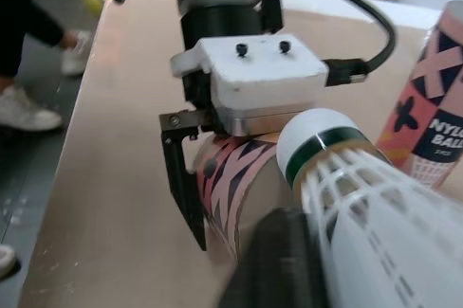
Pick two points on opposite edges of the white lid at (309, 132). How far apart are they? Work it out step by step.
True span ≈ 2.3 cm
Edges: (277, 153), (340, 114)
Span in the image = √((340 - 277)² + (153 - 114)²) = 74 px
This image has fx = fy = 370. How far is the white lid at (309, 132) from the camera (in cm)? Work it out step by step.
Depth = focal length · true span / span in the image = 370 · 2.3 / 74 = 11.5 cm
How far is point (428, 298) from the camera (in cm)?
6.8
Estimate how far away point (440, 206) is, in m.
0.079
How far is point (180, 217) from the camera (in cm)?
26.0
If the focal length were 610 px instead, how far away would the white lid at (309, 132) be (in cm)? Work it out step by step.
Depth = focal length · true span / span in the image = 610 · 2.3 / 74 = 19.0 cm
